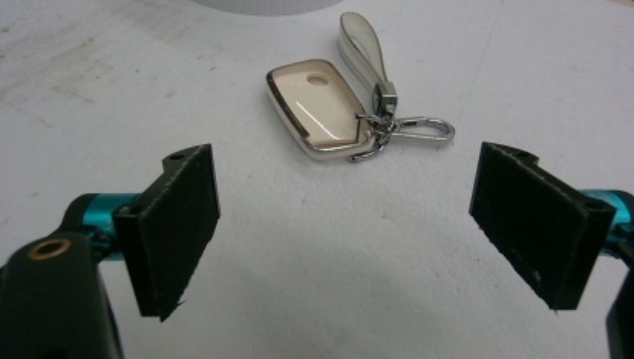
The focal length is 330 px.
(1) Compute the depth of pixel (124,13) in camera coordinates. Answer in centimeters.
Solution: Somewhere near 23.7 centimeters.
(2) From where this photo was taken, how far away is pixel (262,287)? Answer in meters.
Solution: Roughly 0.129 meters.
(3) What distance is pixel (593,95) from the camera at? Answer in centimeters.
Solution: It's about 21.5 centimeters away.
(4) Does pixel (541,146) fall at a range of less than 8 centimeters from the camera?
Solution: no
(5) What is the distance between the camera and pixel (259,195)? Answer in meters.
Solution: Roughly 0.154 meters from the viewpoint.
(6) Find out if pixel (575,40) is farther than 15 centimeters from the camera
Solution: yes
